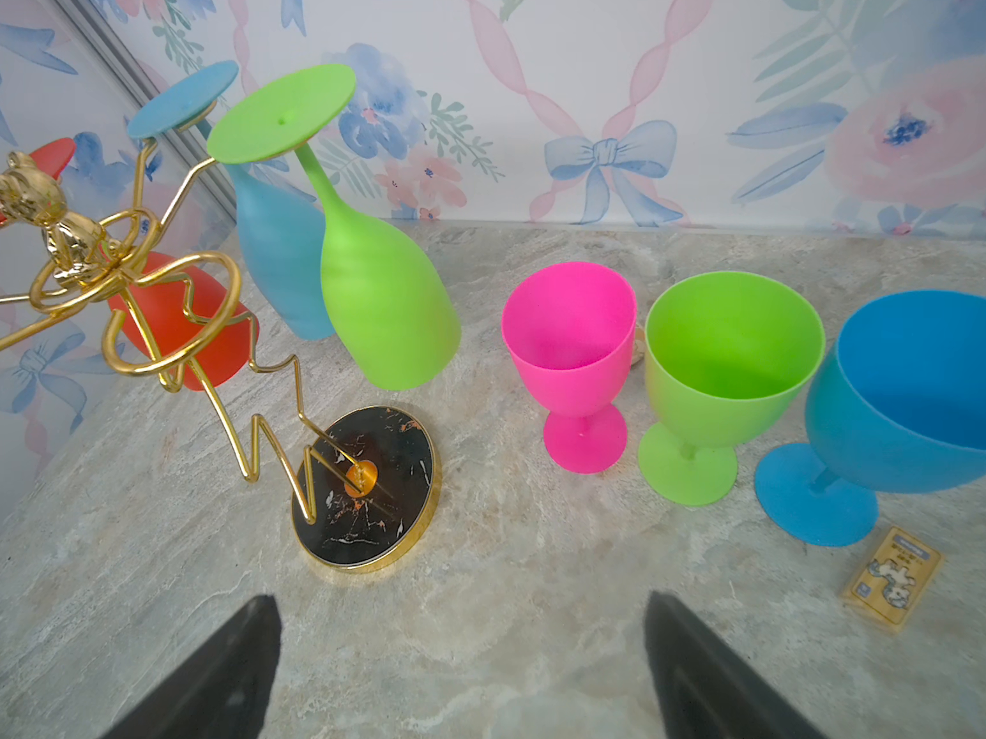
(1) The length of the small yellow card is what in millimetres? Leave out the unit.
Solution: 60
